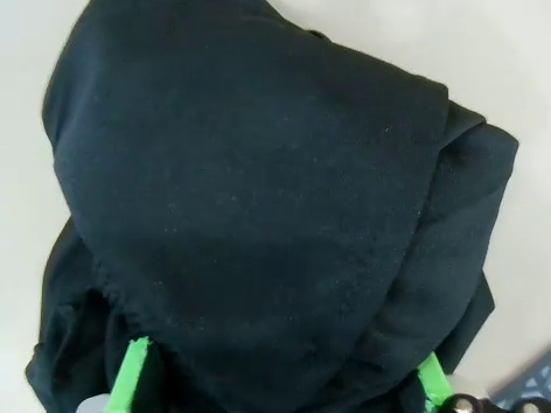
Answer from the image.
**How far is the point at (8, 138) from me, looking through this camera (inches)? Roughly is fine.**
Roughly 8 inches.

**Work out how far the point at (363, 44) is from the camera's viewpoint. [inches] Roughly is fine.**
Roughly 6 inches.

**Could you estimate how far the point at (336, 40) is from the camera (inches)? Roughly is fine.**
Roughly 6 inches.

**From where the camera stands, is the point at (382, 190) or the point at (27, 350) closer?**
The point at (382, 190).

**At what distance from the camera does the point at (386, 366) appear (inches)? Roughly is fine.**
Roughly 4 inches.

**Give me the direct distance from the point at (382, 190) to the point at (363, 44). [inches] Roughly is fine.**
Roughly 3 inches.

